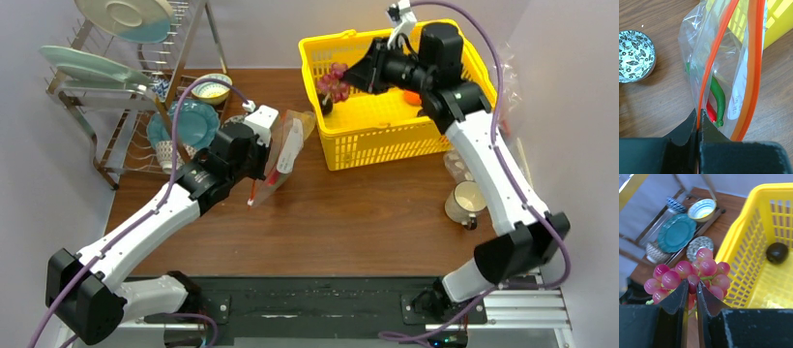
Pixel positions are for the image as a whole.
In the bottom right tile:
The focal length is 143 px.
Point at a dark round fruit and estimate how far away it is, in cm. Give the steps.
Position in the image: (777, 252)
Edges: (772, 263), (781, 243)
Size in pixels = √((781 − 772)² + (263 − 243)²) = 22 px
Real size ≈ 6.3 cm
Depth = focal length × real size / size in pixels = 143 × 6.3 / 22 = 40.9 cm
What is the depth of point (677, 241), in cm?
63.5
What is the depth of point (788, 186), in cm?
27.0
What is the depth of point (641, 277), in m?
0.747
